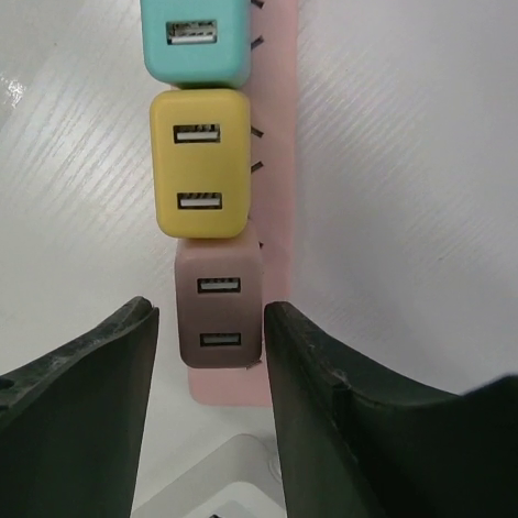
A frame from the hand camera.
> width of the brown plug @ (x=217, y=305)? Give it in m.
0.025 m
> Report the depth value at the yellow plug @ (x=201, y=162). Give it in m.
0.115 m
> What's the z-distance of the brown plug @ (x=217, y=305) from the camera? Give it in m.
0.129 m
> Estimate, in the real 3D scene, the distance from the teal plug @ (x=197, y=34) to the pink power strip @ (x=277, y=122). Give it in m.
0.054 m
